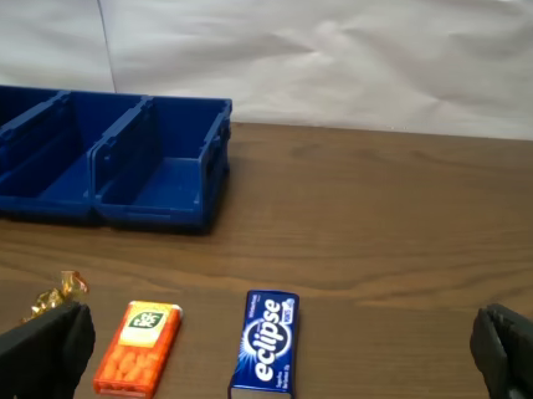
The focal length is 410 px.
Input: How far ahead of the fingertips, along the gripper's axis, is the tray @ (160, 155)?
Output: 14.6 inches
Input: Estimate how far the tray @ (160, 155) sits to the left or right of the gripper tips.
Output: 6.3 inches to the left
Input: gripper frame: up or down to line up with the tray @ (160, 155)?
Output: down
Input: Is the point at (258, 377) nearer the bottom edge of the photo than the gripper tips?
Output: yes
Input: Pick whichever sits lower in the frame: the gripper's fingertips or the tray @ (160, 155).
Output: the gripper's fingertips
